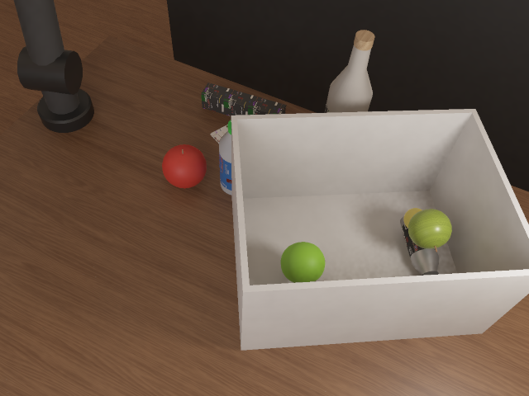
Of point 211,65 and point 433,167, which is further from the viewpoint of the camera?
point 211,65

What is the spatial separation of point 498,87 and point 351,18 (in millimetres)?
379

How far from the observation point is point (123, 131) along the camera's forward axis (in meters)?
1.041

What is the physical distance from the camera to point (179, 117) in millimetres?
1072

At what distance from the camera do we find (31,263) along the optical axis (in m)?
0.857

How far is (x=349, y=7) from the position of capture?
117.5 centimetres

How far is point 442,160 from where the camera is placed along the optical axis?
0.909 m

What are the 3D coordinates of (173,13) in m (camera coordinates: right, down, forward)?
(-0.264, -0.534, 1.439)

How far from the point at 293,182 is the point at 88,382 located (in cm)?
47.6

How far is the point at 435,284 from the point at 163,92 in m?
0.737

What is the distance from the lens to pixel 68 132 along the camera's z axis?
1026mm

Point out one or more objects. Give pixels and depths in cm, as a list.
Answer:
- box [237,102]: 104.5 cm

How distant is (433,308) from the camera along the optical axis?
0.711 metres

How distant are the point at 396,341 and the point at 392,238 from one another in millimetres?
193

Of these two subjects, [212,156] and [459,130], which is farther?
[212,156]

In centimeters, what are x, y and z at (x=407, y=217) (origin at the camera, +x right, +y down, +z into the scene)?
(24.7, 3.3, 85.7)

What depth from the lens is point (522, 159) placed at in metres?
1.278

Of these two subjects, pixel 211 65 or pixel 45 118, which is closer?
pixel 45 118
